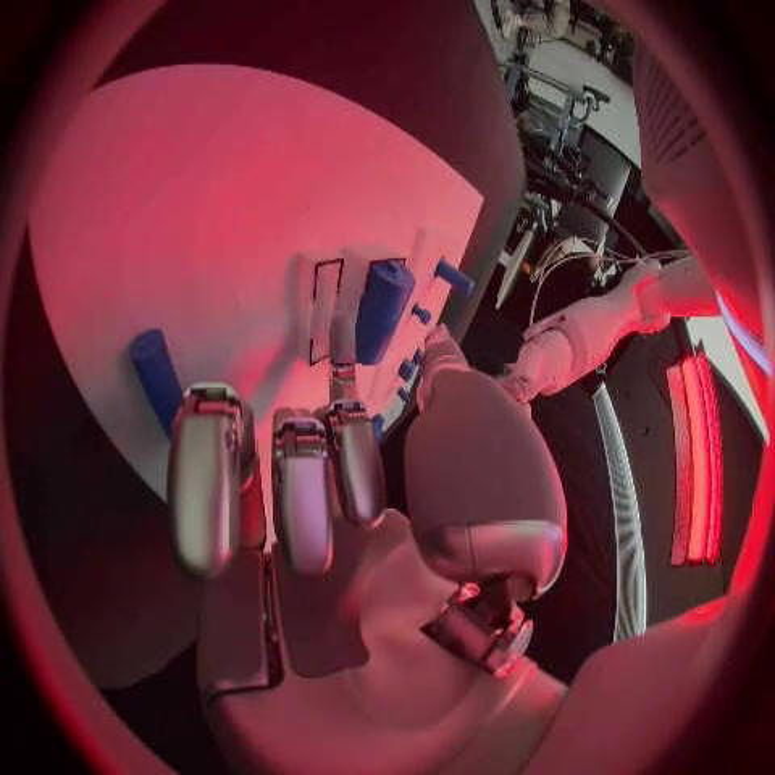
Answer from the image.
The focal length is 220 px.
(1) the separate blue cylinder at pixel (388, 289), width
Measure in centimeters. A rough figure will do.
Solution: 3 cm.
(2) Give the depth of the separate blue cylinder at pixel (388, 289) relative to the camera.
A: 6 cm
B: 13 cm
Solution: B
